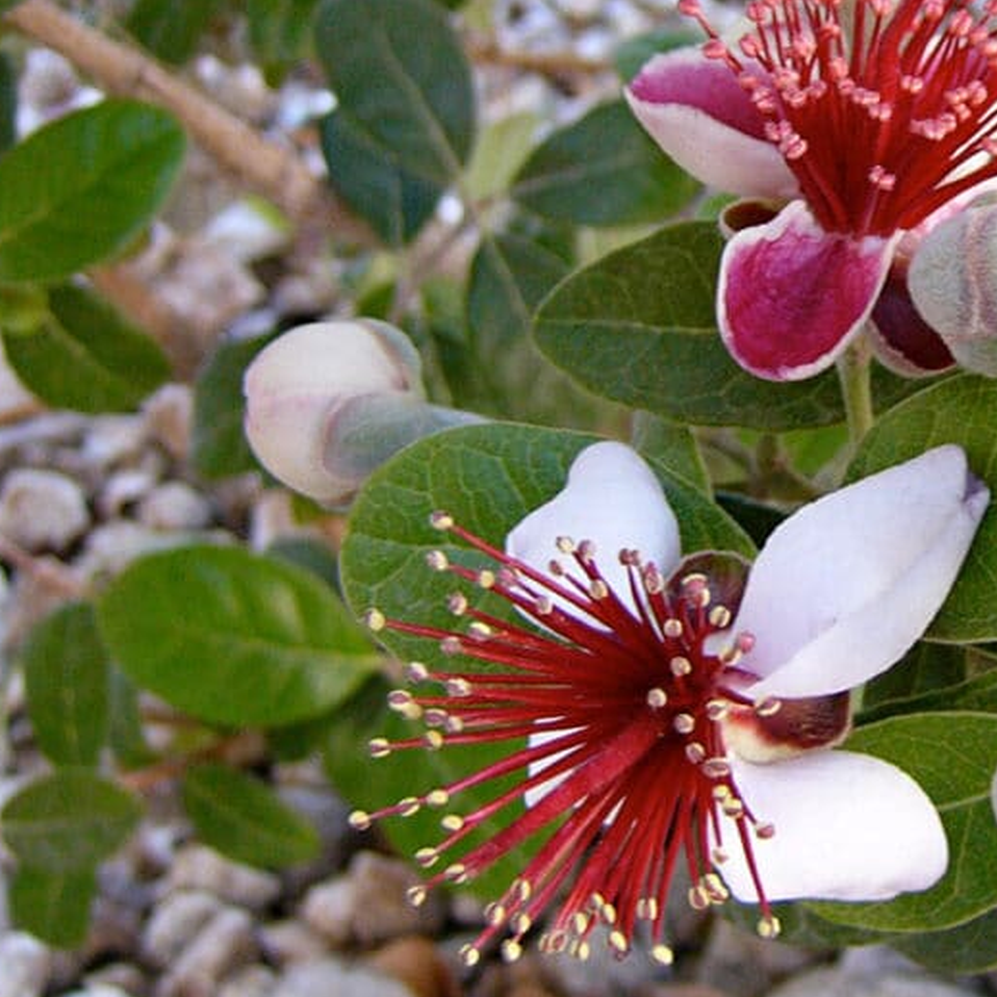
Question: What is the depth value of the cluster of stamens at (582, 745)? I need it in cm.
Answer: Around 27 centimetres.

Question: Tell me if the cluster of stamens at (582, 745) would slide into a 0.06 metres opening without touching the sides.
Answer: Yep.

